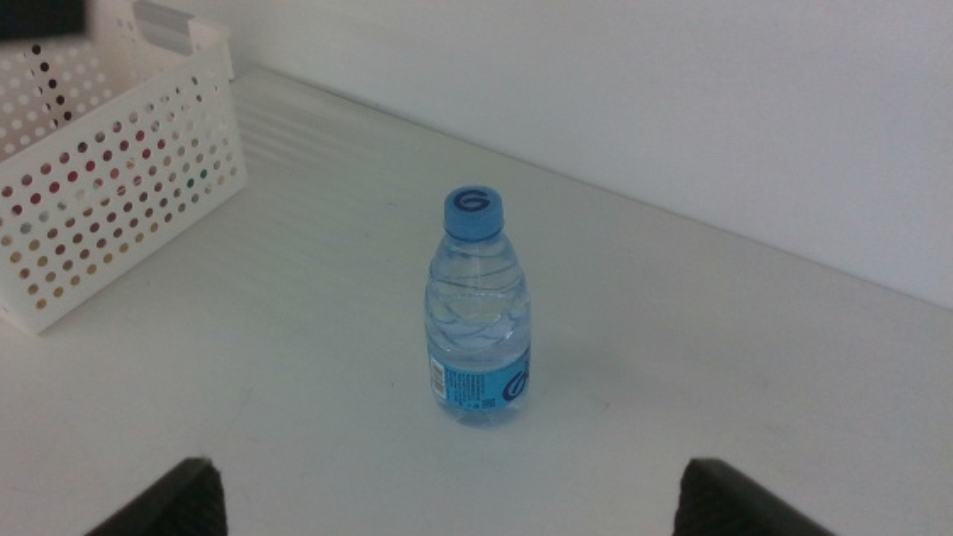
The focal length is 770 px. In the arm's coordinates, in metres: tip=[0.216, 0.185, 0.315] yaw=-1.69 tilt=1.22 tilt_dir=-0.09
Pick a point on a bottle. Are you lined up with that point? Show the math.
Bottle: at (475, 314)
Going straight down, the gripper lands: below the image
Gap right in the image ≈ 0.013 m
Gap up in the image ≈ 0.259 m
Image right, in the arm's axes = (cos(yaw), sin(yaw)) = (cos(-1.69), sin(-1.69)) = (-0.119, -0.993)
Image up, in the arm's axes = (-sin(yaw), cos(yaw)) = (0.993, -0.119)
Move = gap right · image right + gap up · image up = 0.013 · (-0.119, -0.993) + 0.259 · (0.993, -0.119) = (0.256, -0.044) m
New position = tip + move = (0.216, 0.185) + (0.256, -0.044) = (0.472, 0.141) m
Distance to move = √(0.256² + (-0.044)²) = 0.260 m
Lined up (within 0.02 m)? 0.260 ≥ 0.02, so no
